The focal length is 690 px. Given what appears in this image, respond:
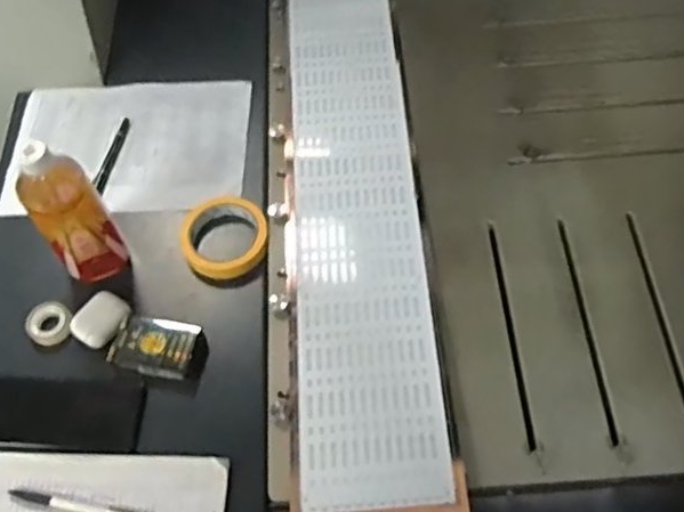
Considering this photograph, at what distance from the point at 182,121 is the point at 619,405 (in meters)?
0.621

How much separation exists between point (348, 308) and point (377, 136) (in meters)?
0.240

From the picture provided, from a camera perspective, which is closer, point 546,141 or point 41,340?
point 41,340

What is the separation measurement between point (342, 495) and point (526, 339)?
9.56 inches

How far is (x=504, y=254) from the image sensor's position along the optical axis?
75.9 cm

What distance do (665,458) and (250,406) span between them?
1.294 feet

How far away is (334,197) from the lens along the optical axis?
2.635ft

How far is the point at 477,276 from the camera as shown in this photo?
2.447 feet

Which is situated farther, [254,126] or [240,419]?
[254,126]

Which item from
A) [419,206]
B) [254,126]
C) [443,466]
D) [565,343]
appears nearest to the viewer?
[443,466]

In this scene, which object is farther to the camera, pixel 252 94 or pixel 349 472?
pixel 252 94

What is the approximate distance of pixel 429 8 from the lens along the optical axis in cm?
101.1

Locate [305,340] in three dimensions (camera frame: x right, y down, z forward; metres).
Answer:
(-0.038, 0.088, 0.712)

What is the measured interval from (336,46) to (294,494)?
0.592 metres

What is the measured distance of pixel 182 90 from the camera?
92.8 centimetres

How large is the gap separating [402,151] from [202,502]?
0.457 metres

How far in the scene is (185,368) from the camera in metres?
0.701

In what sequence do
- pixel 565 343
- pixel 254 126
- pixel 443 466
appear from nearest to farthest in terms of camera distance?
pixel 443 466, pixel 565 343, pixel 254 126

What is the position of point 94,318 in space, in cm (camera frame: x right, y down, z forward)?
(-26.2, 6.7, 73.3)

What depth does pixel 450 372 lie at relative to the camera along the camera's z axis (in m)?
0.691

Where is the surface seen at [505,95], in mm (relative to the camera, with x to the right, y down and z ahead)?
(206, -202, 872)

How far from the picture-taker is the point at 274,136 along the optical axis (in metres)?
0.869

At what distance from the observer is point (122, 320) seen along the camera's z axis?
0.730m
